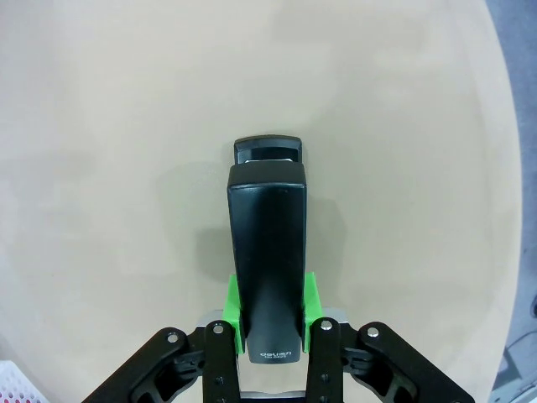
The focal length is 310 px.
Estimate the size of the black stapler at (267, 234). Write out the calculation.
True size ≈ 10.8 cm
Endpoints: (267, 135), (267, 363)
Apparent size = 363 − 135 = 228 px
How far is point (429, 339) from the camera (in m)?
0.193
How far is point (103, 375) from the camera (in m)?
0.214
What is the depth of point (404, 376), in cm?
7.6
